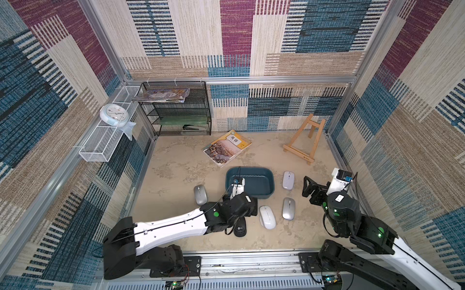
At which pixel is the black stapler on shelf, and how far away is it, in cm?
(186, 127), 110.8 cm
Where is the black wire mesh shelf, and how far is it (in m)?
(191, 117), 1.138 m
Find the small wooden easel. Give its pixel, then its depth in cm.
(294, 151), 106.5 cm
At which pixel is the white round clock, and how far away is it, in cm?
(117, 115), 76.6 cm
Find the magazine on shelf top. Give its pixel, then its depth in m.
(177, 95), 0.887 m
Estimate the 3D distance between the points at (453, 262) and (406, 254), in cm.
31.3
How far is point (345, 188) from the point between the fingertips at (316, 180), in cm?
13.8
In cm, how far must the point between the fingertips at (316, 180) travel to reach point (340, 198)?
20.1
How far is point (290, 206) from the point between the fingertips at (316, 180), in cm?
25.5
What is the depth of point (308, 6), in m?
0.724
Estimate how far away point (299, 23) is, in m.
0.768
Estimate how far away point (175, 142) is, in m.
1.182
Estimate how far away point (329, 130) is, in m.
1.236
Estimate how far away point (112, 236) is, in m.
0.433
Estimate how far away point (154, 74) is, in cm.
92.8
